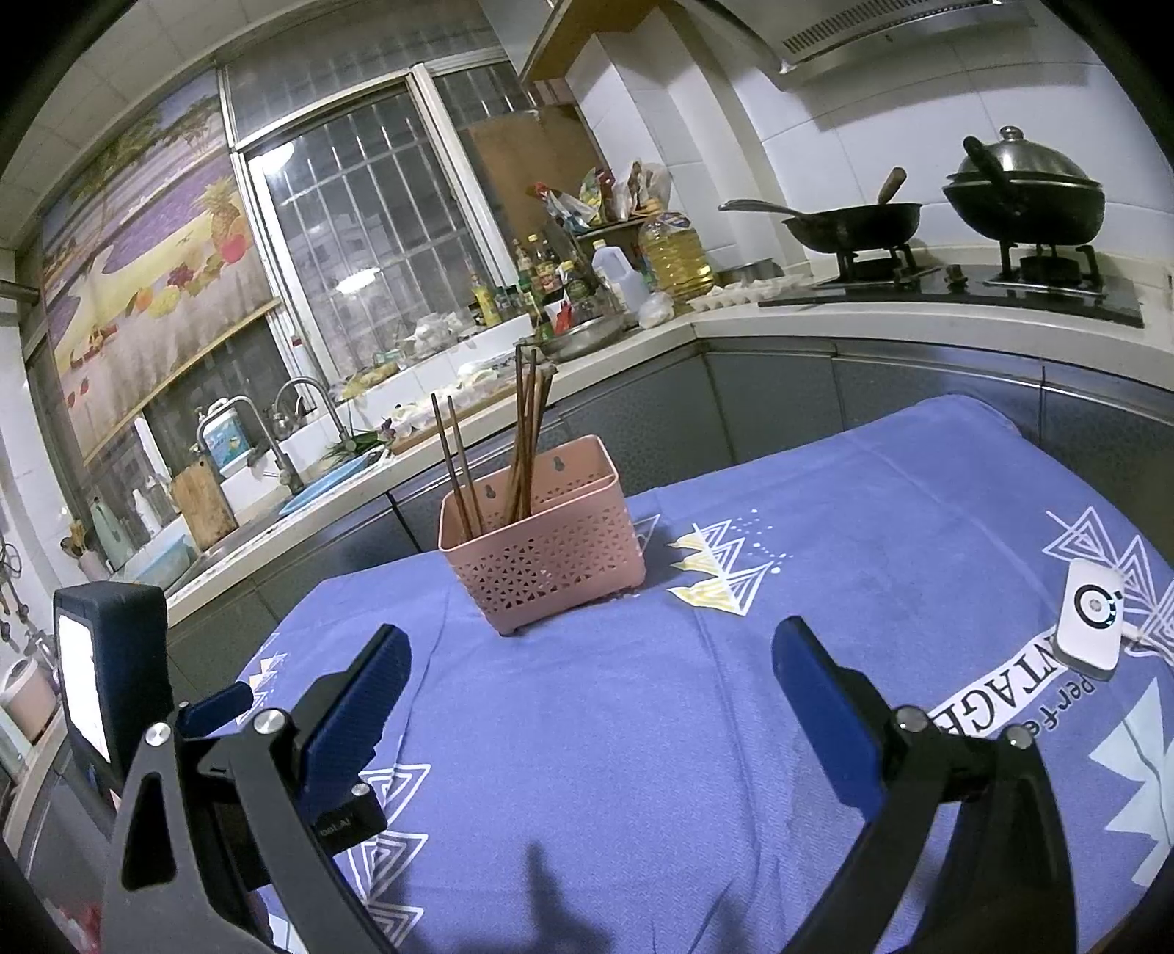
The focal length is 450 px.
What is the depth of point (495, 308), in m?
1.30
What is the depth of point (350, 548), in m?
0.80
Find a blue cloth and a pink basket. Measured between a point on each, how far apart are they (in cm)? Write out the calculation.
Blue cloth: pixel (609, 776), depth ≈ 24.3 cm
Pink basket: pixel (544, 564), depth ≈ 37.6 cm
Gap in the image plane ≈ 12.8 cm
Depth gap = 37.6 - 24.3 = 13.3 cm
Straight-line distance = sqrt(gap in the image plane^2 + depth gap^2) = sqrt(12.8^2 + 13.3^2) = 18.5 cm
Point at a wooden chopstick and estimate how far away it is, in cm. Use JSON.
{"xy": [454, 481], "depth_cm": 42.6}
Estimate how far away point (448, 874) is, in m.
0.20
